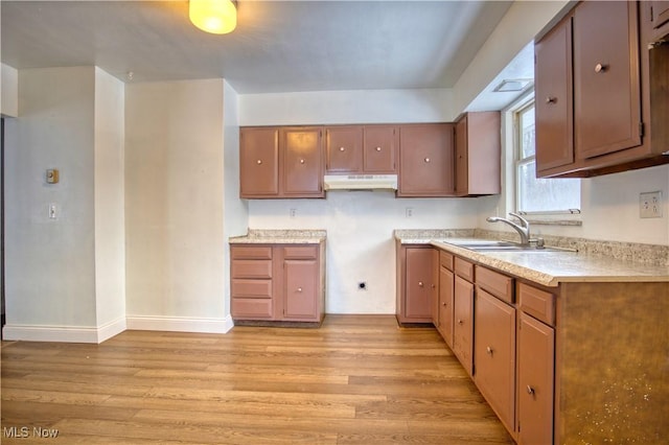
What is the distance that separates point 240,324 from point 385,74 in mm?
2863

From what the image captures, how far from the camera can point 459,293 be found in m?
2.19

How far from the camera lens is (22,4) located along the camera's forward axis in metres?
1.93

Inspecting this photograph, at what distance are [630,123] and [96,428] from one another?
2.82m

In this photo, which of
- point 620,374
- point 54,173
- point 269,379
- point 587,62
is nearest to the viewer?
point 620,374

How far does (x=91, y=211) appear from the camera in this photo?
9.08ft

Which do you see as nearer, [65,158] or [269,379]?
[269,379]

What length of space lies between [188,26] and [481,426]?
3098 millimetres

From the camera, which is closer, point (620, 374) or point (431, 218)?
point (620, 374)

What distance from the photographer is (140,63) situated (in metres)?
2.68

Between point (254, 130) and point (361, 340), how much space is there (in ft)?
7.94

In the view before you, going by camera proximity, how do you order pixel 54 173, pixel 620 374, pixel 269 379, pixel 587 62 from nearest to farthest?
1. pixel 620 374
2. pixel 587 62
3. pixel 269 379
4. pixel 54 173

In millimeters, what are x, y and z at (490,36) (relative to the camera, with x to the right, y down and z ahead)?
(1139, -1360, 2242)

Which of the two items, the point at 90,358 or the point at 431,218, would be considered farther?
the point at 431,218

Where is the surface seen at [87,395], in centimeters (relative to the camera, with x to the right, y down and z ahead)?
(-155, 108, 193)

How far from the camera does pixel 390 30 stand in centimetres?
221

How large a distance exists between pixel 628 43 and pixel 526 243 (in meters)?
1.34

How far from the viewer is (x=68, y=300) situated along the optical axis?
279cm

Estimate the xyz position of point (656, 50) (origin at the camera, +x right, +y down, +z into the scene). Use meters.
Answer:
(1.13, -0.60, 1.08)

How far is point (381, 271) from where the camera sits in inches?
138

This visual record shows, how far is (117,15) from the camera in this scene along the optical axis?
2.04 metres

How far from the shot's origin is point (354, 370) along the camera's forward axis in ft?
7.25

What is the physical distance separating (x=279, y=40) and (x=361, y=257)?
2265 millimetres
